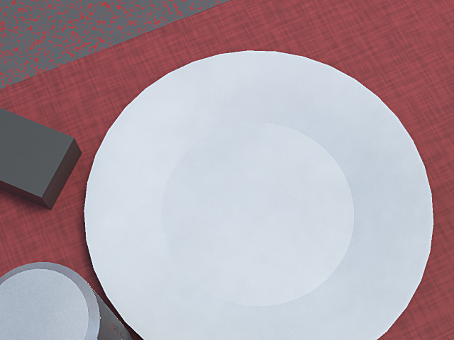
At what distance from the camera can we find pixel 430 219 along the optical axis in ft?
1.450

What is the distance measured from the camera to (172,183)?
18.38 inches

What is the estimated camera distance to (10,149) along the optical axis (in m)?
0.452

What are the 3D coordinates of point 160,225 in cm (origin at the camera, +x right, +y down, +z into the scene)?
(-4.1, 3.5, 45.6)

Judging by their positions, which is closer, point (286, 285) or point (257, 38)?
point (286, 285)

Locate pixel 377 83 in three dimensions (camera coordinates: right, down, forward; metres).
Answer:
(0.102, -0.058, 0.496)

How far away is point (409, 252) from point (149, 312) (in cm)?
15.8

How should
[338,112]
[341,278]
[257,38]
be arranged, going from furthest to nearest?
1. [257,38]
2. [338,112]
3. [341,278]

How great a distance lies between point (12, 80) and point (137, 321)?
47.59 inches

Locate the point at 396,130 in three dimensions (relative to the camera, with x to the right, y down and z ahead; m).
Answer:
(0.108, -0.025, 0.464)

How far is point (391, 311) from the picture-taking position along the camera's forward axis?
1.388ft

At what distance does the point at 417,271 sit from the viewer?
0.431m

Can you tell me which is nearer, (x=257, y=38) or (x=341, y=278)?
(x=341, y=278)

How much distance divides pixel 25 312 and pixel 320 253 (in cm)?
20.1

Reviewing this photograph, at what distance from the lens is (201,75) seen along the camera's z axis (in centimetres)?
48.1

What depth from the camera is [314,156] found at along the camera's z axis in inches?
18.63

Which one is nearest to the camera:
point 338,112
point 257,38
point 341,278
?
point 341,278

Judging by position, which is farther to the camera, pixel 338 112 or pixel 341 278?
pixel 338 112

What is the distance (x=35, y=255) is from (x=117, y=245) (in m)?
0.055

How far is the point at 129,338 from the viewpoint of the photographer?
0.412 meters

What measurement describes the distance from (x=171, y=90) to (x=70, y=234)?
4.43 inches

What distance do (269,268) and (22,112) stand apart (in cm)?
19.5

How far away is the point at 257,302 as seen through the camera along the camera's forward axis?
1.441ft
